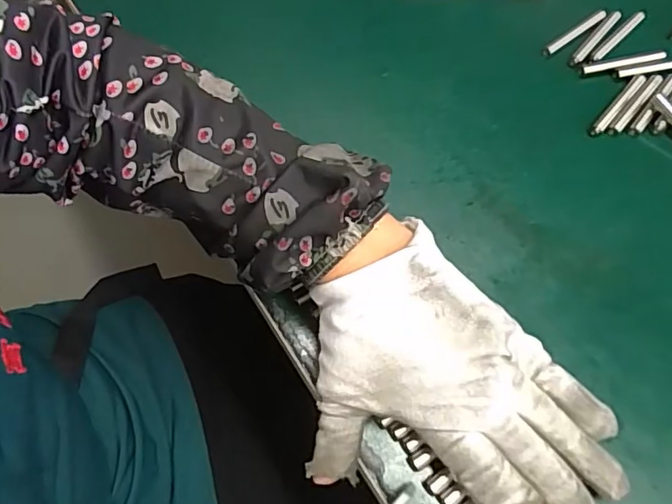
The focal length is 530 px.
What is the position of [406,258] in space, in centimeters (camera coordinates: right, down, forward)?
(3.2, 0.2, 25.7)

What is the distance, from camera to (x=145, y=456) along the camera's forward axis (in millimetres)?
383

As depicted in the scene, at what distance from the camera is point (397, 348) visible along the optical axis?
251mm

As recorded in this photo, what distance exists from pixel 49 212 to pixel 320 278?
99.3 centimetres

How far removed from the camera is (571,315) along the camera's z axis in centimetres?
30.9

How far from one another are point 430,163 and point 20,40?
0.783 feet

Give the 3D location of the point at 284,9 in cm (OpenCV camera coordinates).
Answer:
(-4.8, -22.1, 46.7)

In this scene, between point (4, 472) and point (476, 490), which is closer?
point (4, 472)

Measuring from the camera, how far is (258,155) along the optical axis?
24.4cm

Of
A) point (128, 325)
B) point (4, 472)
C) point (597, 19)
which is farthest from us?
point (128, 325)

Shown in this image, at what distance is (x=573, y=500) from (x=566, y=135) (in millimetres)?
219

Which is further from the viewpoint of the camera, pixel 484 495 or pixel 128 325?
pixel 128 325

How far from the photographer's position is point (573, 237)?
326mm

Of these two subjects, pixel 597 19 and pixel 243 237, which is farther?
pixel 597 19

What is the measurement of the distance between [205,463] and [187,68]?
1.026ft

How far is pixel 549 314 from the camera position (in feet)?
1.015

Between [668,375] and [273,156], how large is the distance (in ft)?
0.761

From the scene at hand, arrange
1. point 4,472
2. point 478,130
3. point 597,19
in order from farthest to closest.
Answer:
point 597,19 > point 478,130 > point 4,472

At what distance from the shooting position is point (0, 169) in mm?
221

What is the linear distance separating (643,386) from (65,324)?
0.398 meters

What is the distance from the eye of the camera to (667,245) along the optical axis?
33.2cm

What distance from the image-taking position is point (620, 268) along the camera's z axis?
1.054 feet

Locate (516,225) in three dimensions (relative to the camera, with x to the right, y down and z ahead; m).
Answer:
(0.105, -0.017, 0.329)
